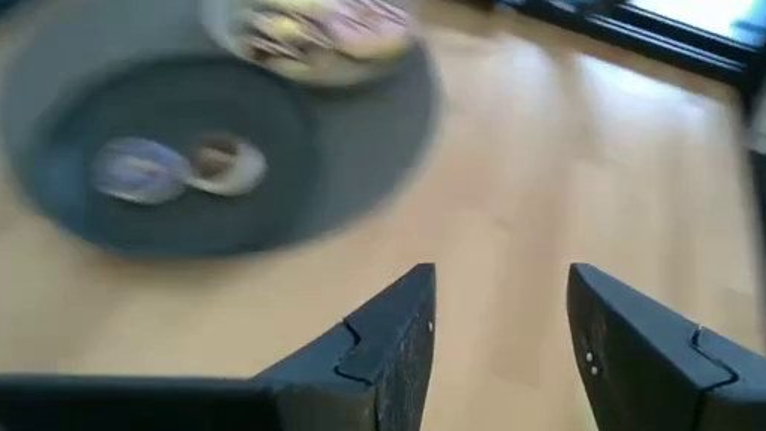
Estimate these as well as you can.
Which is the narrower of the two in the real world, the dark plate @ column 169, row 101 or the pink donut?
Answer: pink donut
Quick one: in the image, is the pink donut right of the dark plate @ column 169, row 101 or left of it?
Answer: right
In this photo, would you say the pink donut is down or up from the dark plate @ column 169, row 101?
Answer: up
